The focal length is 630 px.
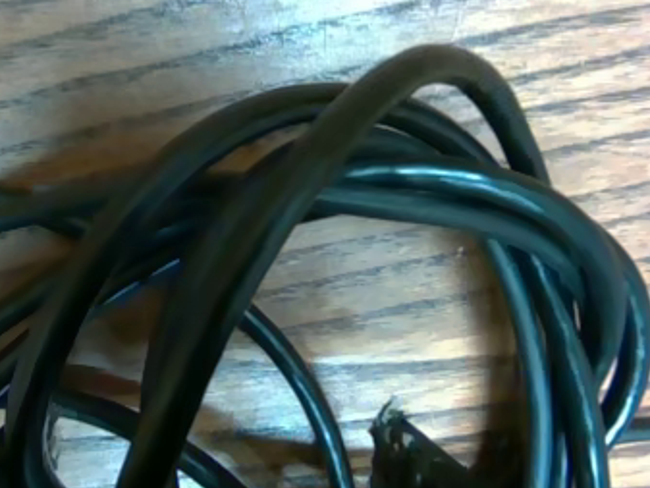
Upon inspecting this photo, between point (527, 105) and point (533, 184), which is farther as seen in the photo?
point (527, 105)

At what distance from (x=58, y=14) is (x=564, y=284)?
93mm

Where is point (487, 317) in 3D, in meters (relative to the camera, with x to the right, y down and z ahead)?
(0.029, 0.013, 0.123)

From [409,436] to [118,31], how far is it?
0.08 m

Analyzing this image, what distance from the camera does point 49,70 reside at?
0.318 ft

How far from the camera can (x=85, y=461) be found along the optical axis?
11.1cm

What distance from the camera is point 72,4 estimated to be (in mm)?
96

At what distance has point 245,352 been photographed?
0.374 feet

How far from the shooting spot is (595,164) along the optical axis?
122mm

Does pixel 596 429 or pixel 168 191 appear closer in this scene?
pixel 168 191

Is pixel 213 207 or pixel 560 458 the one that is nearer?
pixel 213 207

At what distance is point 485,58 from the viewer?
11.3cm

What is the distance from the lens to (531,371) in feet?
0.38

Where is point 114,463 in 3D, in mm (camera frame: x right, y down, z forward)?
(-39, 41, 112)

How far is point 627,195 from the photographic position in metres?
0.12

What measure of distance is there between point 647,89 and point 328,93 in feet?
0.21

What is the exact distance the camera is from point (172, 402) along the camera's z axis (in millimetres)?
68

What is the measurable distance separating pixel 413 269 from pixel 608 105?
0.149ft

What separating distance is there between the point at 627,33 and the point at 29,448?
0.12m

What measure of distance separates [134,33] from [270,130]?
0.100 feet

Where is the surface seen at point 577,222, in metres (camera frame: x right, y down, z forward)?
(0.036, -0.003, 0.098)
